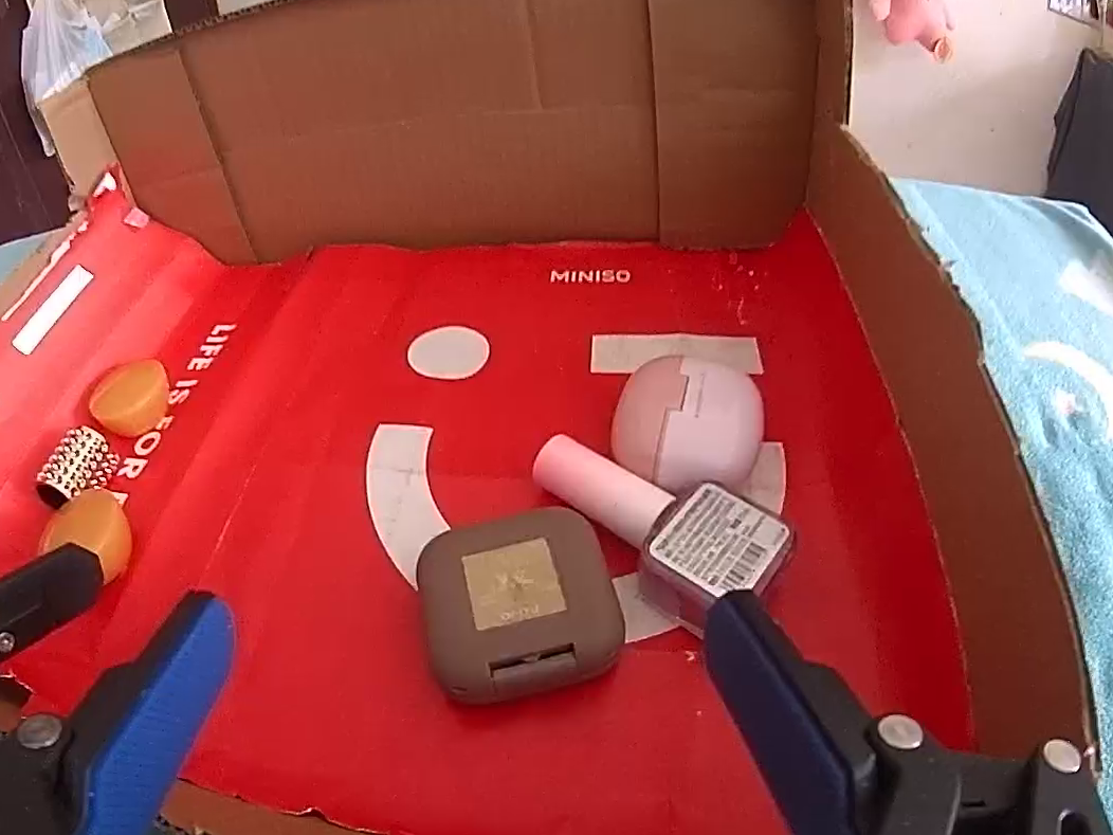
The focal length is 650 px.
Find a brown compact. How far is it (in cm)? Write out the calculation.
Position in the image: (521, 604)
Endpoints: (425, 628), (611, 582)
Size in the image = √((611 − 425)² + (628 − 582)²) = 192 px
Actual size ≈ 4.7 cm
Depth = focal length × actual size ÷ size in the image = 650 × 4.7 ÷ 192 = 15.9 cm
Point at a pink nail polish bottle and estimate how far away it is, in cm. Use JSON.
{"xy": [704, 543], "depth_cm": 15.3}
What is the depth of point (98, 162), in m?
0.288
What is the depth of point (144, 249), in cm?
31.3
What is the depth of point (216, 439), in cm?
23.3
